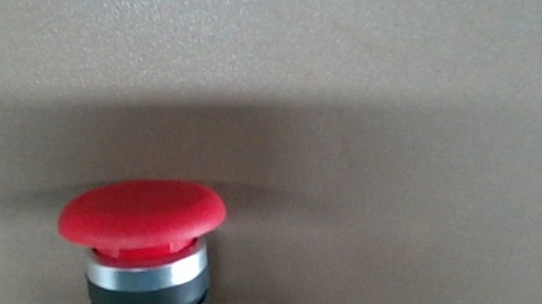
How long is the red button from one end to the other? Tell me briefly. Somewhere around 1.5 in.
